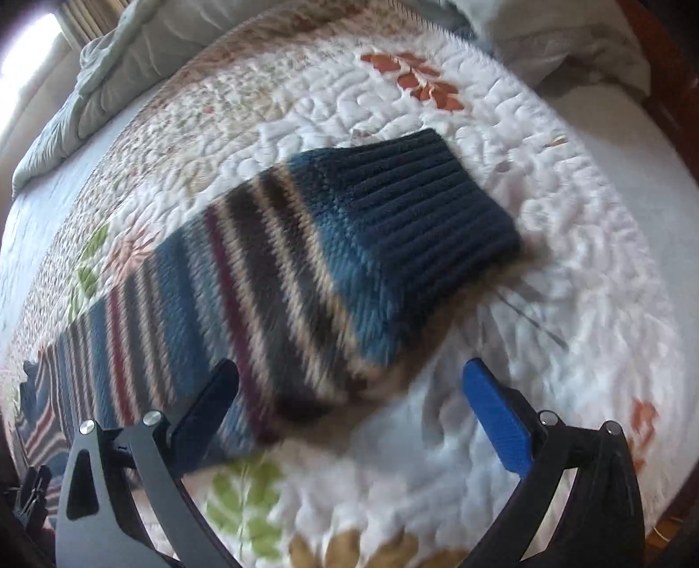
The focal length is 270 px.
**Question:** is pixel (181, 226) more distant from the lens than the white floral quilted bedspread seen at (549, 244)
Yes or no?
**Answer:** yes

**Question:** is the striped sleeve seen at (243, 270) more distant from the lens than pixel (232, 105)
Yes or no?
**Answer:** no

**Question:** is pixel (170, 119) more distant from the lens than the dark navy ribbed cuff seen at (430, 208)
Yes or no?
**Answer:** yes

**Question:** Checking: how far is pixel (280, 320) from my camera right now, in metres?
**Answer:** about 0.112 metres

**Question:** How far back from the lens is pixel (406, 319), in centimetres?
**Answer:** about 10.5 centimetres

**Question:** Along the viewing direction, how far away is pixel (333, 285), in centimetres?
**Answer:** about 11.2 centimetres

